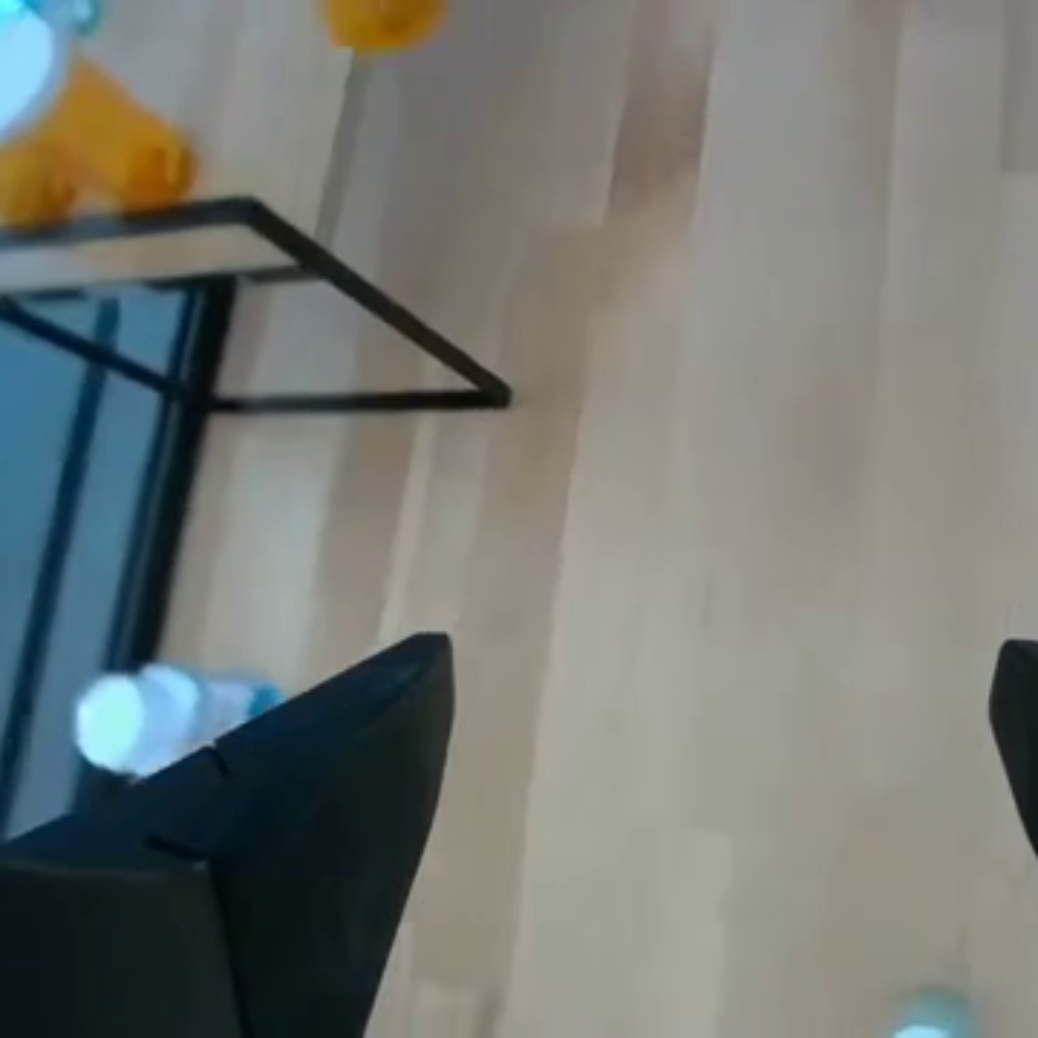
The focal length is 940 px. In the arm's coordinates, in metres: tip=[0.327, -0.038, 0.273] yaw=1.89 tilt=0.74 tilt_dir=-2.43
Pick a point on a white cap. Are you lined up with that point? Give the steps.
White cap: at (18, 61)
Spot straight below the gripper: (908, 792)
Offset right in the picture ≈ -0.259 m
Offset up in the picture ≈ 0.238 m
Picture right, in the arm's axes = (cos(yaw), sin(yaw)) = (cos(1.89), sin(1.89)) = (-0.314, 0.949)
Picture up, in the arm's axes = (-sin(yaw), cos(yaw)) = (-0.949, -0.314)
Move = offset right × picture right + offset up × picture up = -0.259 × (-0.314, 0.949) + 0.238 × (-0.949, -0.314) = (-0.145, -0.321) m
Goal = tip + move = (0.327, -0.038) + (-0.145, -0.321) = (0.182, -0.359) m
Length of the move = √((-0.145)² + (-0.321)²) = 0.352 m
Lined up (within 0.02 m)? 0.352 ≥ 0.02, so no
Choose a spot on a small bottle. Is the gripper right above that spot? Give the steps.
Small bottle: at (160, 710)
Spot straight below the gripper: (908, 792)
Offset right in the picture ≈ -0.316 m
Offset up in the picture ≈ 0.038 m
Picture right, in the arm's axes = (cos(yaw), sin(yaw)) = (cos(1.89), sin(1.89)) = (-0.314, 0.949)
Picture up, in the arm's axes = (-sin(yaw), cos(yaw)) = (-0.949, -0.314)
Move = offset right × picture right + offset up × picture up = -0.316 × (-0.314, 0.949) + 0.038 × (-0.949, -0.314) = (0.063, -0.312) m
Goal = tip + move = (0.327, -0.038) + (0.063, -0.312) = (0.390, -0.350) m
Length of the move = √(0.063² + (-0.312)²) = 0.318 m
Lined up (within 0.02 m)? 0.318 ≥ 0.02, so no
